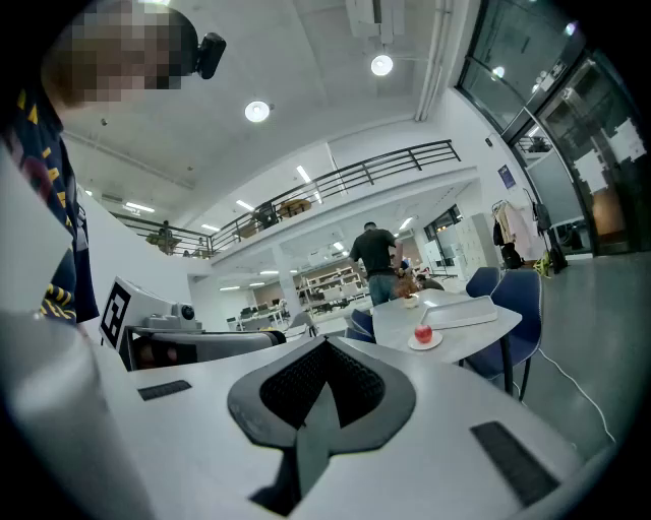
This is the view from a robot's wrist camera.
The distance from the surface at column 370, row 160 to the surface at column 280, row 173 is 3.50 meters.
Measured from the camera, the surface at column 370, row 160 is 3.32 meters away.
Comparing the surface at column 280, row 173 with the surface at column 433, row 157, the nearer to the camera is the surface at column 433, row 157.
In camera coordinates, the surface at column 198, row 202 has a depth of 4.31 meters.
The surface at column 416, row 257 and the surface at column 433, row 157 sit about 4.29 meters from each other.
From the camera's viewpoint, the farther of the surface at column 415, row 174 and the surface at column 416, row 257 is the surface at column 416, row 257.
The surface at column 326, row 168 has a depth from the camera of 5.45 meters.
